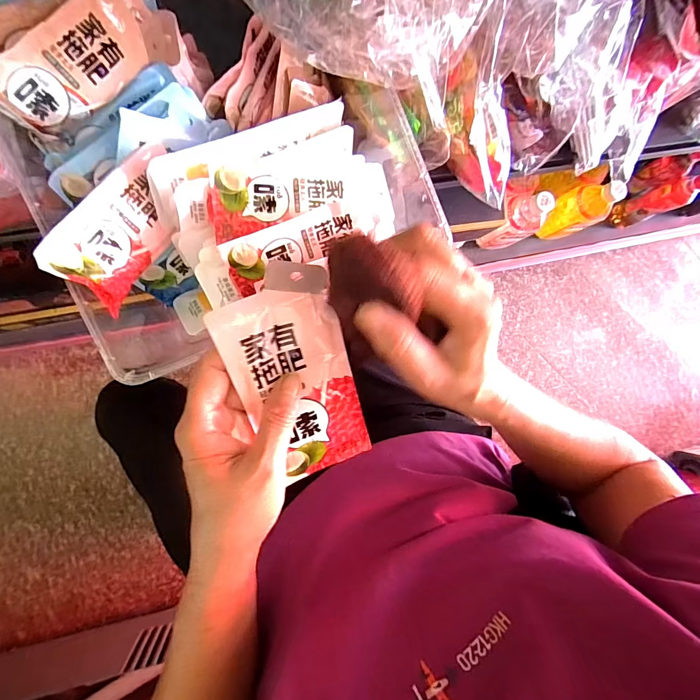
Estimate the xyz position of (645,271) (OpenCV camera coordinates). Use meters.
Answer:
(0.873, -0.232, 1.110)

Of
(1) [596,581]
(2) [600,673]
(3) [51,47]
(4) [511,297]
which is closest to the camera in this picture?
(2) [600,673]

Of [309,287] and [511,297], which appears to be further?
[511,297]

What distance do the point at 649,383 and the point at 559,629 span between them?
1227 millimetres

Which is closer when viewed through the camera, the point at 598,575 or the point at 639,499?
the point at 598,575

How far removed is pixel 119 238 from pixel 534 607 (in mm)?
382

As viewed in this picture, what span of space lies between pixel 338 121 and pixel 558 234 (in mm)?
723

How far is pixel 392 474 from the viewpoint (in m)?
0.34

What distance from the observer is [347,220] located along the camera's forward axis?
0.34 m

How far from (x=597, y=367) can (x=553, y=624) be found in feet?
3.59

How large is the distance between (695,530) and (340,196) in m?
0.36

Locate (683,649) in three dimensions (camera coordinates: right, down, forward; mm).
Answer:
(147, 132, 166)

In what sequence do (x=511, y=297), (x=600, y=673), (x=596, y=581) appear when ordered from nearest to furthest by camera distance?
1. (x=600, y=673)
2. (x=596, y=581)
3. (x=511, y=297)

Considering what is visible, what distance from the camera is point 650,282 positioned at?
111.3cm

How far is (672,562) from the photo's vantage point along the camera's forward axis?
23.2 centimetres

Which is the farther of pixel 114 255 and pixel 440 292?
pixel 114 255

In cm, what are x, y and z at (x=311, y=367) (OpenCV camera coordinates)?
(-2.5, 1.1, 24.3)

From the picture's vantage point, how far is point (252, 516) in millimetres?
206

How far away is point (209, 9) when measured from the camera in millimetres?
477

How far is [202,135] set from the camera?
338 millimetres

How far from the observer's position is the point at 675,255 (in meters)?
1.10

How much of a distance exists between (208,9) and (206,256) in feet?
1.23

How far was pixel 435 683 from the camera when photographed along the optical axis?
8.07 inches
